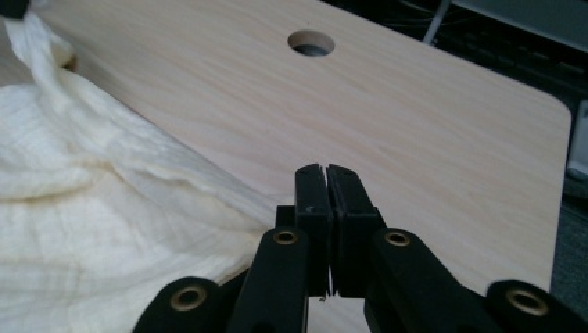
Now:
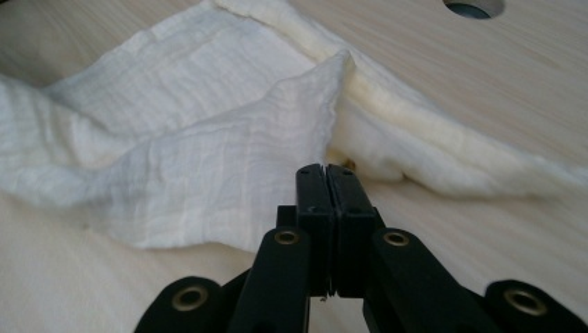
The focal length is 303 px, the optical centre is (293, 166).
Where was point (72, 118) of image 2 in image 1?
out of view
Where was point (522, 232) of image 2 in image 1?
hidden
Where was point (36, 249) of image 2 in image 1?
out of view
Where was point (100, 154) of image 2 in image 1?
out of view
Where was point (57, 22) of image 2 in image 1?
out of view
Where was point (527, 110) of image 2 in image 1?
[341, 122]
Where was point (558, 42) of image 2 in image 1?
[368, 72]
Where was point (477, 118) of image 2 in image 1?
[303, 131]
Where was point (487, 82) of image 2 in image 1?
[314, 103]
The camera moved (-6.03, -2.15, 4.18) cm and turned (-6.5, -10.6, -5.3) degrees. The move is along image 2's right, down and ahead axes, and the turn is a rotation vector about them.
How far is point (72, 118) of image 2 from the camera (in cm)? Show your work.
Same point in image 1: out of view, so can't triangulate
Estimated depth: about 18.0 cm
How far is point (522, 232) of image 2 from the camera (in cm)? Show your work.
Same point in image 1: hidden, so can't triangulate
Estimated depth: about 15.3 cm
